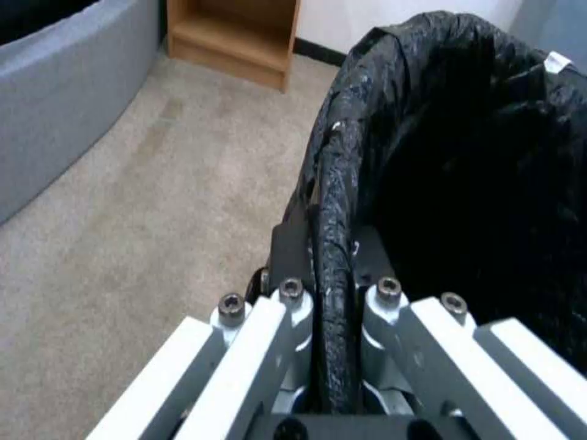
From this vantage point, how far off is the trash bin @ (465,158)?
19.4 centimetres.
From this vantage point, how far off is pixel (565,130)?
17.1 centimetres.
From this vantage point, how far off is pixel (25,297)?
44.3 centimetres.
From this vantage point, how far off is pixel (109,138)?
68.6 centimetres.
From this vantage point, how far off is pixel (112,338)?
44.0 centimetres.
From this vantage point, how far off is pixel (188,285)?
52.0 centimetres.
